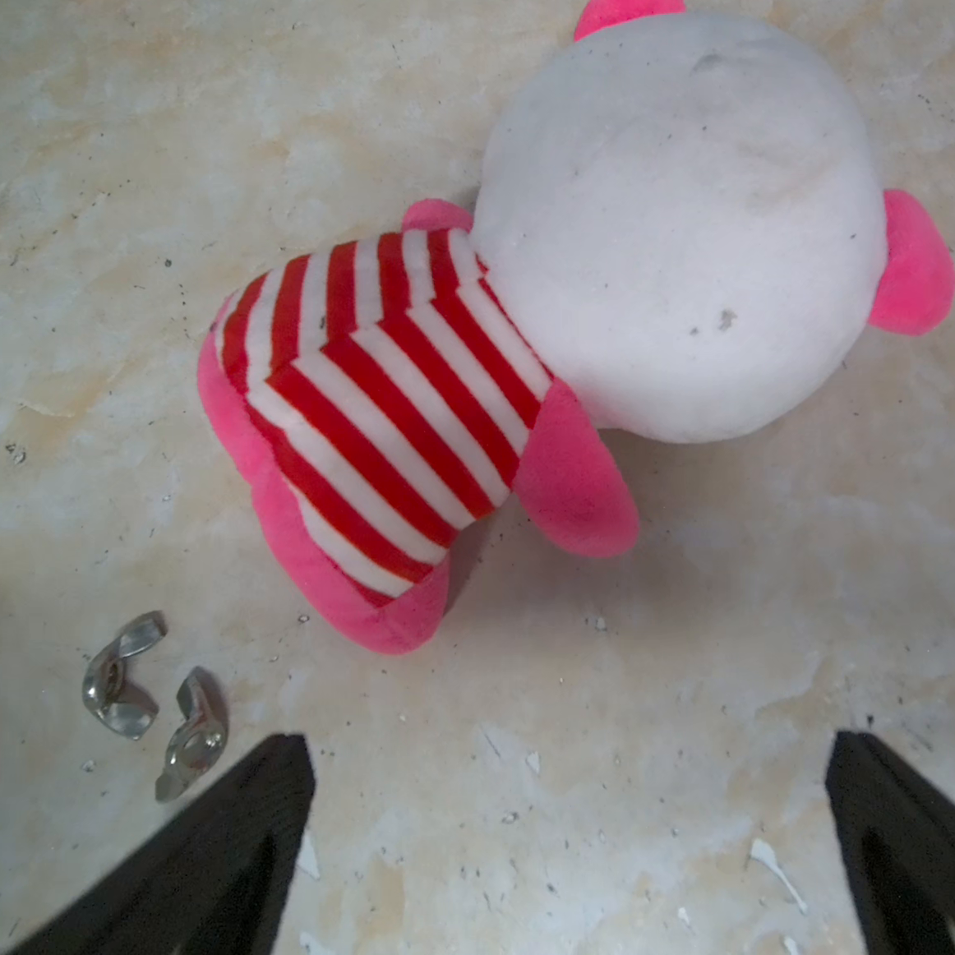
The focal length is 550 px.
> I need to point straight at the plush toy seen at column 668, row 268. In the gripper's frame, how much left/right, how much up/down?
It's 0.025 meters to the right and 0.067 meters up in the gripper's frame.
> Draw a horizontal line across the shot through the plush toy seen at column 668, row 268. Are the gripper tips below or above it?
The gripper tips appear below the plush toy seen at column 668, row 268 in the shot.
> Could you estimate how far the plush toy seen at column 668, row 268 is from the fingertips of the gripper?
Estimated at 0.096 meters.
